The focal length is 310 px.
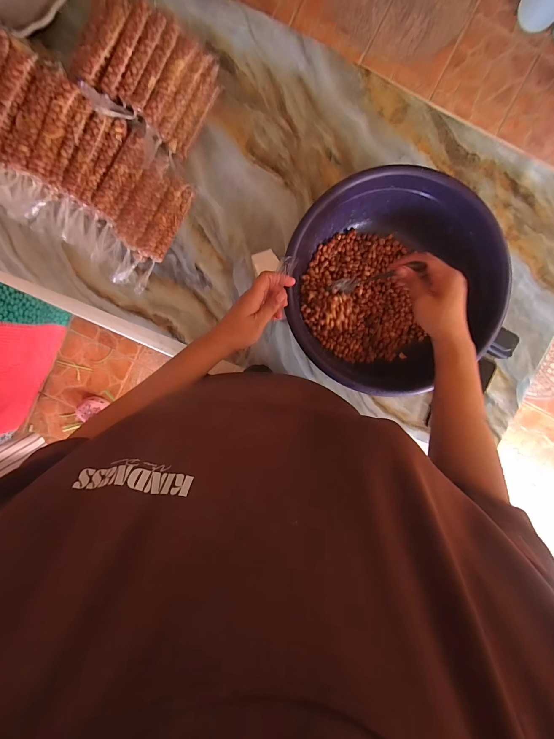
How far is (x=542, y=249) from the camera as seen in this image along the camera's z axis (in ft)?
1.821

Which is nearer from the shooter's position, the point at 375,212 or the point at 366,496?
the point at 366,496

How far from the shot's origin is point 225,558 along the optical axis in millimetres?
159

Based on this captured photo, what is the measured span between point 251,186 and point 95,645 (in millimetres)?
615

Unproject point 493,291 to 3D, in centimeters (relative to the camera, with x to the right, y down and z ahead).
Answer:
(32.7, -11.7, 46.9)

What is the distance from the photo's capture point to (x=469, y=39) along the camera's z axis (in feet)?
3.698

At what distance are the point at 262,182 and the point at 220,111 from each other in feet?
0.453

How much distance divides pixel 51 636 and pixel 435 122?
754 millimetres

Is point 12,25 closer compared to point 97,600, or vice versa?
point 97,600

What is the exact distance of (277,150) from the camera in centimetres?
54.8

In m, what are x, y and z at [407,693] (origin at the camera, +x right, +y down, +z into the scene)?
(0.054, 0.133, 0.128)

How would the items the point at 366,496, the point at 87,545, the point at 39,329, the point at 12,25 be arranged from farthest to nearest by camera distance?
the point at 39,329
the point at 12,25
the point at 366,496
the point at 87,545

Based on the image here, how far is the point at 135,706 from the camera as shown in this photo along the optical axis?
113mm

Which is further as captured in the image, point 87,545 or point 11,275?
point 11,275

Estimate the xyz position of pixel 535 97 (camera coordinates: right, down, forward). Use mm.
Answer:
(961, -1011, 1153)

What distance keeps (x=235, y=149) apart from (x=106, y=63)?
0.684 feet

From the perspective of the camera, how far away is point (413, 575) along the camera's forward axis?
0.167 meters

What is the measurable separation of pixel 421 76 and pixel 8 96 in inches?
53.22

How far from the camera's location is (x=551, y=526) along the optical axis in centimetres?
152.1

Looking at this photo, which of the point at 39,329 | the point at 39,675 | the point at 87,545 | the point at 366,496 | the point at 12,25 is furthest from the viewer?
the point at 39,329

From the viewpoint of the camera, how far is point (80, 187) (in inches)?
18.47

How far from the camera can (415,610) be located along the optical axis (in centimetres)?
15.5

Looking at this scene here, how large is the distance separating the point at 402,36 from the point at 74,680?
1.755 m
